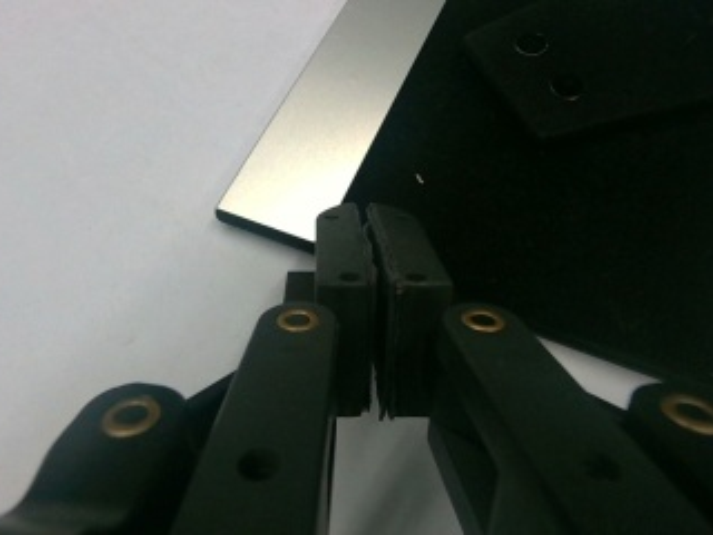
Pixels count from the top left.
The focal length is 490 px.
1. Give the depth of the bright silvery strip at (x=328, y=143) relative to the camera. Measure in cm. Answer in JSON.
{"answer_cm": 13.1}
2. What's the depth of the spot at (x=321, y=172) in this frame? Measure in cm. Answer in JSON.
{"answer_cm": 12.7}
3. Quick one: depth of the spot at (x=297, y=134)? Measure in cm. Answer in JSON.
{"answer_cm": 13.3}
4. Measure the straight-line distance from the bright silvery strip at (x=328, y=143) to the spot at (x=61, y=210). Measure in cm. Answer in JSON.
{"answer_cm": 7.5}
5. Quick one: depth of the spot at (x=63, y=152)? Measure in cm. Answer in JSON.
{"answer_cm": 13.7}
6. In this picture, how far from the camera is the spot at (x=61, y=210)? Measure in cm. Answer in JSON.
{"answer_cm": 12.7}
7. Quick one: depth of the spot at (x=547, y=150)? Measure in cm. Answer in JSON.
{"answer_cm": 11.4}
